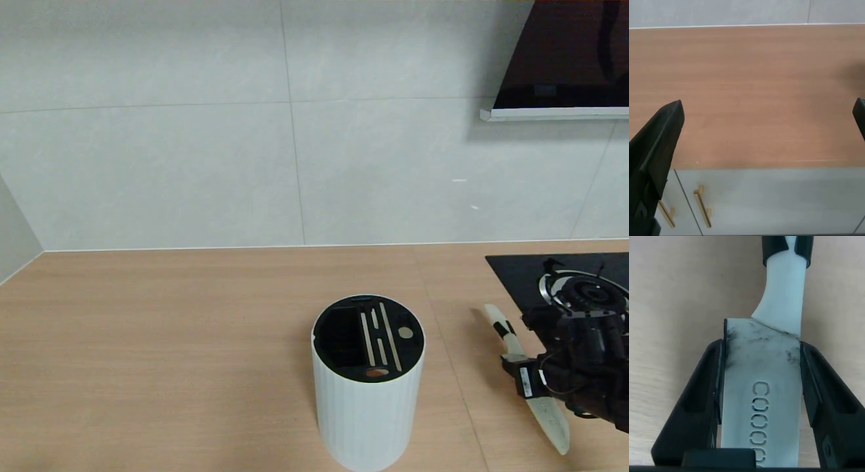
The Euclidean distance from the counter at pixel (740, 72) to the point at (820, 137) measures 268 millimetres.
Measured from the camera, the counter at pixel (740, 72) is 569 millimetres away.
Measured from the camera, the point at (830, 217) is 493 millimetres away.
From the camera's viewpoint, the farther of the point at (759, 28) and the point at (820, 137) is the point at (759, 28).
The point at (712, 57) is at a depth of 633 millimetres.
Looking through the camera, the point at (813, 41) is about 694 millimetres away.
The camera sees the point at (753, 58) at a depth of 620 millimetres.
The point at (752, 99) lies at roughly 481 millimetres from the camera.
